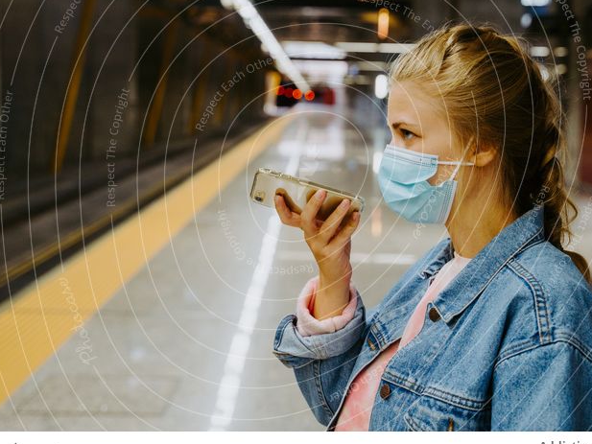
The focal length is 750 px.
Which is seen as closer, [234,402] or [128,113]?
[234,402]

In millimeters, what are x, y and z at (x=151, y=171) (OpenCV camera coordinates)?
(-2427, -853, 12517)

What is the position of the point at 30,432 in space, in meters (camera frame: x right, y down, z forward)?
(-0.69, 0.55, 1.96)

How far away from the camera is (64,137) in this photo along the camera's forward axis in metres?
10.4

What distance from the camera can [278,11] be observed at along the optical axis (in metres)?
5.58

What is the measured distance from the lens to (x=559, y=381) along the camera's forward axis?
39.6 inches

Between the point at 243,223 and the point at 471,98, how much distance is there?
20.5ft

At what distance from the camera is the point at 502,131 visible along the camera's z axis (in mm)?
1276

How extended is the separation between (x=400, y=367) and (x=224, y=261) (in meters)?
4.72

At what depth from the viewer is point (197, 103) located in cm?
1903

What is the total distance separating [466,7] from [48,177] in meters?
6.47

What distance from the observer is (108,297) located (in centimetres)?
453

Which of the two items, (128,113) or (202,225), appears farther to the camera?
(128,113)

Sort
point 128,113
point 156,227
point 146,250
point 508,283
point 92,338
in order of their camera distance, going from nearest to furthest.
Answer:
point 508,283, point 92,338, point 146,250, point 156,227, point 128,113

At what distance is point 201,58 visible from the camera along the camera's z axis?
16898 mm

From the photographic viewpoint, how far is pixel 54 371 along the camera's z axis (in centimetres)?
337

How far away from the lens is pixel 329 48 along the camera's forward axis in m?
5.59

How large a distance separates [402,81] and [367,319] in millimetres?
462

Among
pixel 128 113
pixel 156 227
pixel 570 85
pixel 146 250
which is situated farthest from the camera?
pixel 128 113

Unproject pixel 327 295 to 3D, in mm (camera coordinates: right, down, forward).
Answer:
(58, 135, 1373)

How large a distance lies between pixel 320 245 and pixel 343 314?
14 cm

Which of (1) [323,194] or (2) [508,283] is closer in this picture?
(2) [508,283]

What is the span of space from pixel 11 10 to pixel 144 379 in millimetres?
7555
